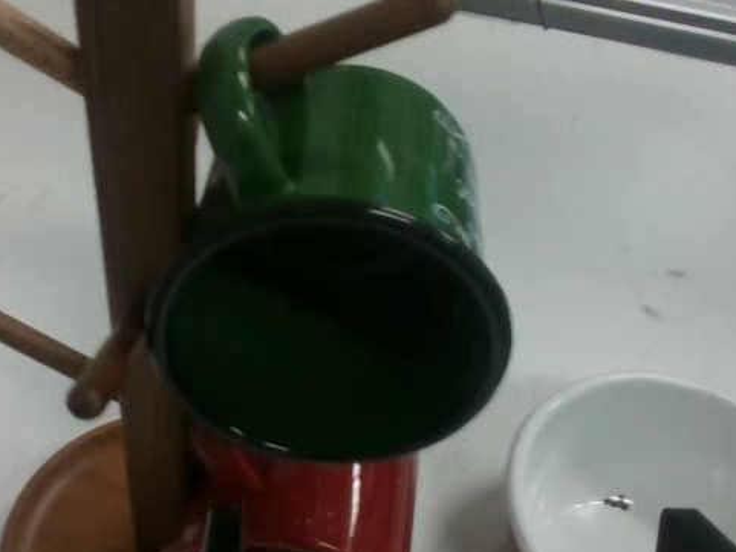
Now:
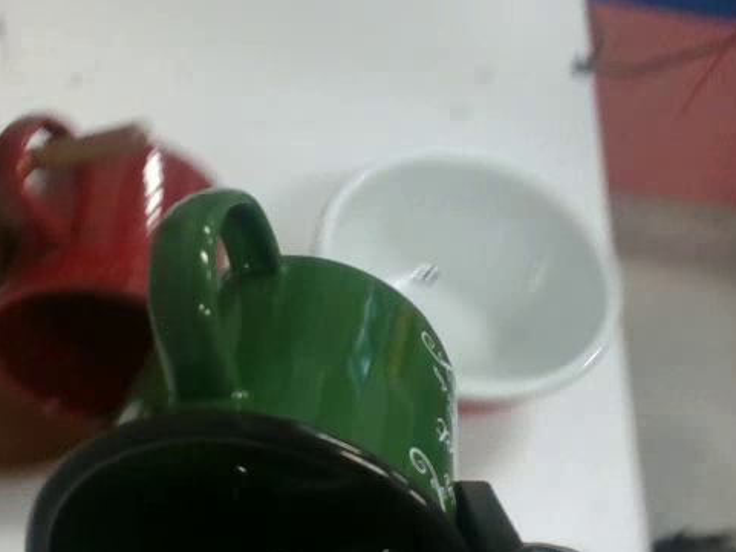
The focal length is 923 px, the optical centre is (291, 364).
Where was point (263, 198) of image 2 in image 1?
hidden
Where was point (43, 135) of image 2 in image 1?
hidden
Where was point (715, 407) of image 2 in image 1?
out of view
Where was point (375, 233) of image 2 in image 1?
[567, 455]
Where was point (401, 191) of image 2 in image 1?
[598, 414]
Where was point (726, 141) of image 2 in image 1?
out of view
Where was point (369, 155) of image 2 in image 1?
[552, 359]
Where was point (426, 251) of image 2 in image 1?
[621, 475]
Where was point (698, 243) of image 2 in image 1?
out of view
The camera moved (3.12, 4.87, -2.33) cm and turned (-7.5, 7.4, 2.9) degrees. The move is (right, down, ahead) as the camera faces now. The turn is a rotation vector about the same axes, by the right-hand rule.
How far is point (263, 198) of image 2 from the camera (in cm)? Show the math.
Same point in image 1: hidden, so can't triangulate
Depth by eye ≈ 54.1 cm
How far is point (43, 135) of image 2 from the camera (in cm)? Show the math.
Same point in image 1: hidden, so can't triangulate
Depth by eye ≈ 36.2 cm
